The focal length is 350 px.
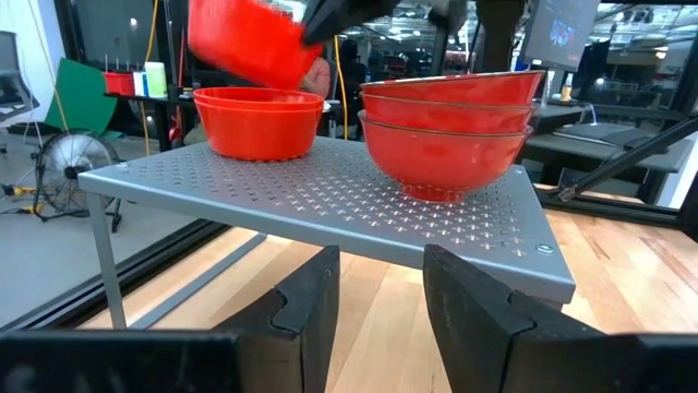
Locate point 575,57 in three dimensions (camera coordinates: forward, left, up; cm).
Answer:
(123.6, -79.1, 50.1)

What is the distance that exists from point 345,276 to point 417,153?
24.6cm

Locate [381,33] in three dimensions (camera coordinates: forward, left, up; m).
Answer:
(3.188, -0.263, 1.500)

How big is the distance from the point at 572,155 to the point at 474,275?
44.76 inches

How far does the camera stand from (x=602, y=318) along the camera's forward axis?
390 millimetres

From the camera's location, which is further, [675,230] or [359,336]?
[675,230]

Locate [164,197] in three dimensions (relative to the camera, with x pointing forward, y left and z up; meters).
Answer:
(0.240, 0.129, 0.001)

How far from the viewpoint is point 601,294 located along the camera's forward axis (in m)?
0.436

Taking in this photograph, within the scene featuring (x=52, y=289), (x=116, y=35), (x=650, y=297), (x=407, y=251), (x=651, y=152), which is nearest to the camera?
(x=407, y=251)

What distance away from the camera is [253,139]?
313 mm

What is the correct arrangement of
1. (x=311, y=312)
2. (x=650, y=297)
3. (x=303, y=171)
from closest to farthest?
(x=311, y=312)
(x=303, y=171)
(x=650, y=297)

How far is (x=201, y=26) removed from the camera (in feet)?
0.971

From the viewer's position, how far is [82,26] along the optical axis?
11.784 ft

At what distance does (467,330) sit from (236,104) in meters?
0.280

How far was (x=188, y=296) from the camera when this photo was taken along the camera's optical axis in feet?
1.224

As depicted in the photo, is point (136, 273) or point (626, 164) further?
point (626, 164)

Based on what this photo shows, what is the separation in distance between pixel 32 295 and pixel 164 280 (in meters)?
1.972

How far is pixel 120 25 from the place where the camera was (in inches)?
137.96

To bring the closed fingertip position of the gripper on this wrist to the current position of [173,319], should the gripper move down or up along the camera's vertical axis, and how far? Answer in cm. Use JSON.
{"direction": "down", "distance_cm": 9.9}

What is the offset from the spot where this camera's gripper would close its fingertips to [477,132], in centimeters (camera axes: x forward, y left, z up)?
(9.6, -6.3, 5.8)

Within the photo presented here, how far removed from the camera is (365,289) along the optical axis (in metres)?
0.403

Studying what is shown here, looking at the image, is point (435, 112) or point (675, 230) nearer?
point (435, 112)

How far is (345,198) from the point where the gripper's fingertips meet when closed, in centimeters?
14.2

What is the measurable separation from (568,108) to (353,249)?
142.1 centimetres

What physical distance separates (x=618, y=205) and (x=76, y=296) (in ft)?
3.012

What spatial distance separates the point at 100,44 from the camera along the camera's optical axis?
11.857 ft

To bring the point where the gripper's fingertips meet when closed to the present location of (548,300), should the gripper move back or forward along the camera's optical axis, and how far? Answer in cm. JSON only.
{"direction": "forward", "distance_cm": 6.1}
